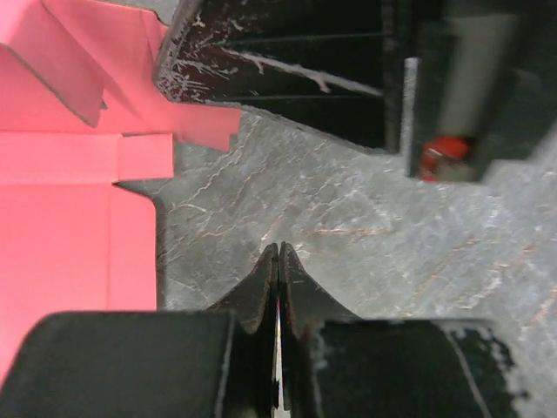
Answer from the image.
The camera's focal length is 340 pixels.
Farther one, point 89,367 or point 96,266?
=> Point 96,266
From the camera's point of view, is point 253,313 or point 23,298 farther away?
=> Point 23,298
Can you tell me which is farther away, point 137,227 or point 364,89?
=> Point 137,227
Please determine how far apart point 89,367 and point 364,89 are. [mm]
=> About 68 millimeters
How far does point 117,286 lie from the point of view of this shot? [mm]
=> About 157 millimeters
